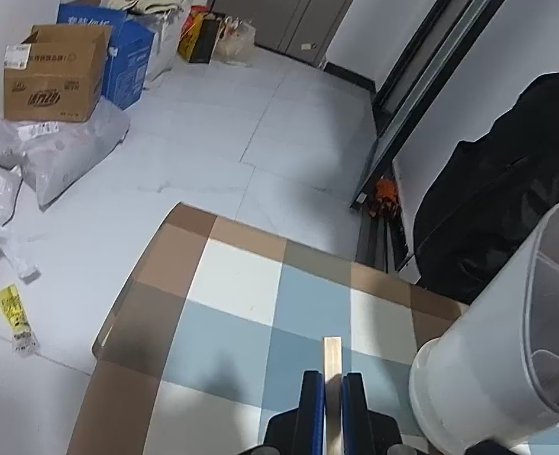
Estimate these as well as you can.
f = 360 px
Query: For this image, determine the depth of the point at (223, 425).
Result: The point at (223, 425) sits about 18.3 cm away.
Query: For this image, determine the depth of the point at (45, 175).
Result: The point at (45, 175) sits about 71.3 cm away.
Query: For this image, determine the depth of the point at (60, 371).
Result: The point at (60, 371) sits about 52.4 cm away.
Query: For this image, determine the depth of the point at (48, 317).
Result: The point at (48, 317) sits about 58.4 cm away.
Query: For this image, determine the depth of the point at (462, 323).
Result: The point at (462, 323) sits about 21.0 cm away.
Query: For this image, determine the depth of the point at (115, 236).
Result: The point at (115, 236) sits about 77.7 cm away.
